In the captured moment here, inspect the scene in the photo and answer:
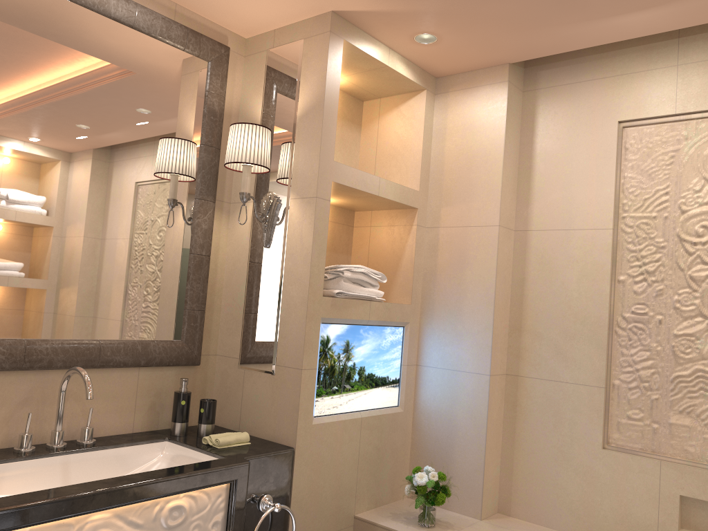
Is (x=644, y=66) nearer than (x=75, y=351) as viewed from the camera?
No

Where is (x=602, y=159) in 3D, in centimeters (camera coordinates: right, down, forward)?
(103, -44, 254)

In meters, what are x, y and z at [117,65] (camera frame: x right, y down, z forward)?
(-0.84, -0.71, 2.17)

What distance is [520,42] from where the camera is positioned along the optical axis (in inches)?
97.7

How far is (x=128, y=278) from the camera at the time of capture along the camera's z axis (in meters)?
2.22

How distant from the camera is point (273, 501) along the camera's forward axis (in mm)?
2137

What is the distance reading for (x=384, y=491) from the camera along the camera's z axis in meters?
2.65

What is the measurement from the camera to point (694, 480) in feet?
7.27

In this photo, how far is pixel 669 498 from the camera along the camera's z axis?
2259 mm

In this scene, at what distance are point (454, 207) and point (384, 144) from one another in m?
0.49

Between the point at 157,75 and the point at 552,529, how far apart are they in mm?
2380

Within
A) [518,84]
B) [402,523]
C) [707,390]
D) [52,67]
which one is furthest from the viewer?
[518,84]

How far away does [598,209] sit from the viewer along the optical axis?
2529 millimetres

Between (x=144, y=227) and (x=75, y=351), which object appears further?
(x=144, y=227)

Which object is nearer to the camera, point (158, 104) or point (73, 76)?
point (73, 76)

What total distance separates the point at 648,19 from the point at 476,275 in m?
1.17

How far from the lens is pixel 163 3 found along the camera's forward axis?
233 centimetres

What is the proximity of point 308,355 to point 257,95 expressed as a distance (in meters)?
1.11

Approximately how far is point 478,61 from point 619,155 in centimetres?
72

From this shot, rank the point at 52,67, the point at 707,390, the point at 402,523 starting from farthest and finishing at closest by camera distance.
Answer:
the point at 402,523 > the point at 707,390 > the point at 52,67

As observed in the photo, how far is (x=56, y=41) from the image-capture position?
2005 mm

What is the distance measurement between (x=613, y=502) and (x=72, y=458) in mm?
1975

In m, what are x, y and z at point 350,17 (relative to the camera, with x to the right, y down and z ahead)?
(-0.01, -0.96, 2.38)
